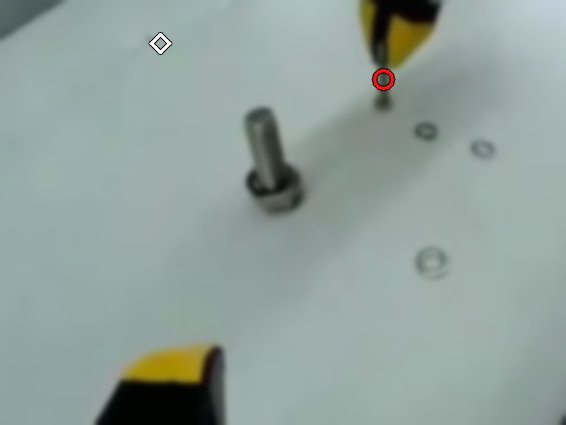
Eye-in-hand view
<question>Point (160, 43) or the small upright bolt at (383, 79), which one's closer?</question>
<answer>small upright bolt at (383, 79)</answer>
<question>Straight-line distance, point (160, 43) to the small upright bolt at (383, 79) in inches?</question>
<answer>13.1</answer>
